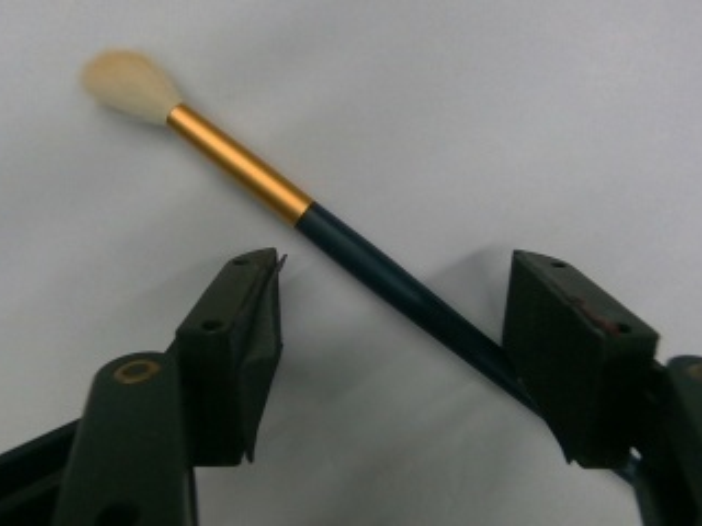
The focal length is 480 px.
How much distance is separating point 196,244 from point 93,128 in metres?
0.035

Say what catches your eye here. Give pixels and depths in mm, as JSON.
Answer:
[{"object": "brush", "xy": [240, 169], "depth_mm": 103}]

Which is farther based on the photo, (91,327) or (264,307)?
(91,327)

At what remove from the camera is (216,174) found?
10.6 cm

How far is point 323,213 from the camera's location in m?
0.103

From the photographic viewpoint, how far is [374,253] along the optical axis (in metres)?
0.104

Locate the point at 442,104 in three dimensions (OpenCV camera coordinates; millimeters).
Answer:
(21, -36, 108)

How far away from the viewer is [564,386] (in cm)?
7.2

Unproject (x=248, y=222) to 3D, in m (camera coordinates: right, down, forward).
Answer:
(-0.023, -0.009, 0.106)

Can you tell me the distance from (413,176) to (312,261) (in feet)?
0.097

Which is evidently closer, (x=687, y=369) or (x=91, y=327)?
(x=687, y=369)

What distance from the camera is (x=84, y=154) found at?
0.106 metres

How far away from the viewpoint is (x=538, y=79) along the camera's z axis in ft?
0.357

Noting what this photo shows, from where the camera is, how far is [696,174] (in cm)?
10.9

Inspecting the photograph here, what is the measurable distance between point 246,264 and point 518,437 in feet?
0.234

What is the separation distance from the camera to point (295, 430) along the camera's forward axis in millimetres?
105
